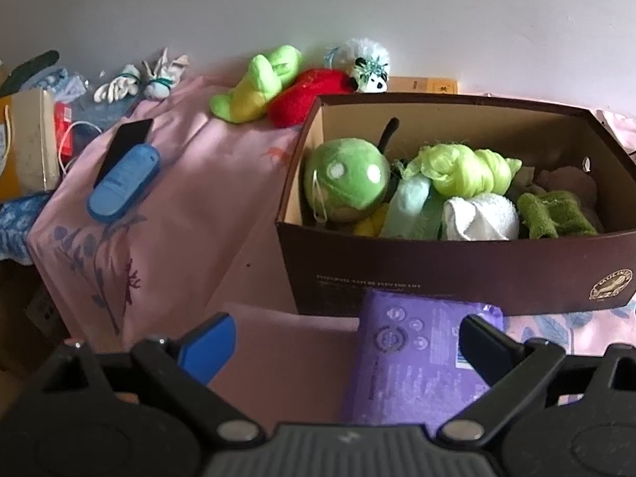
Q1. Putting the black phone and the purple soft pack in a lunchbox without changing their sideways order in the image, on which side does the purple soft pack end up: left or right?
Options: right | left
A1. right

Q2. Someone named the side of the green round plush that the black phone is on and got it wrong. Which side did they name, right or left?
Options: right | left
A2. right

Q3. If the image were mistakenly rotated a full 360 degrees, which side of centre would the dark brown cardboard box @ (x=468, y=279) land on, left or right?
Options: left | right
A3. right

